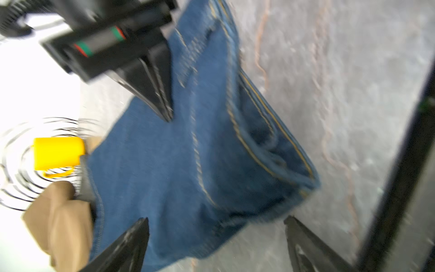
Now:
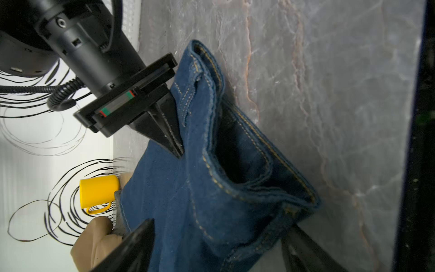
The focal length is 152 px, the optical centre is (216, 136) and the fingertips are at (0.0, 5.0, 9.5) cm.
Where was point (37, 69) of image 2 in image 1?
out of view
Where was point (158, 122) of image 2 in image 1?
[150, 76]
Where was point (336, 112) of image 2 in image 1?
[349, 88]
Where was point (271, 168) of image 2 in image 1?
[277, 138]
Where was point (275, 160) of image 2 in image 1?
[279, 131]
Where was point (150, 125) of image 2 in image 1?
[141, 76]
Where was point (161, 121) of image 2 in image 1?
[153, 77]
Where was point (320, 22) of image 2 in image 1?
out of view
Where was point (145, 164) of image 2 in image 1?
[124, 126]
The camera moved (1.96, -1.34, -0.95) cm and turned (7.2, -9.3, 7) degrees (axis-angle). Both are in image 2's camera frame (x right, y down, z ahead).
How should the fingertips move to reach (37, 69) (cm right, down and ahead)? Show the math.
Same point in image 1: out of view, so can't triangulate
Depth: about 16.5 cm
Right of the camera: about -19.4 cm
Down from the camera: about -6.9 cm
From the fingertips = (right, down, depth) - fingertips = (-19.4, -6.9, 16.5) - (0.0, 5.0, 9.5) = (-19.4, -11.9, 7.0) cm
Between the fingers? no
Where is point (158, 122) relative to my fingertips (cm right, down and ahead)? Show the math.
Same point in image 1: (150, 76)
Lens distortion: small
With the camera's turn undone = (150, 76) rotated by (-7.2, 9.3, -7) degrees = (174, 106)
Disparity in x = 174 - 158 = 16 px
Pixels from centre = 174 - 216 = -42 px
Depth = (focal length * move right - pixels from centre * move ahead) / disparity = (152 * 1.96 - (-42) * (-0.95)) / 16 = (297.92 - 39.9) / 16 = 258.02 / 16 = 16.1 cm
Right of the camera: about -6.1 cm
Down from the camera: about -1.3 cm
From the fingertips = (right, down, depth) - fingertips = (-6.1, -1.3, 16.1) - (0.0, 5.0, 9.5) = (-6.1, -6.3, 6.6) cm
Between the fingers? no
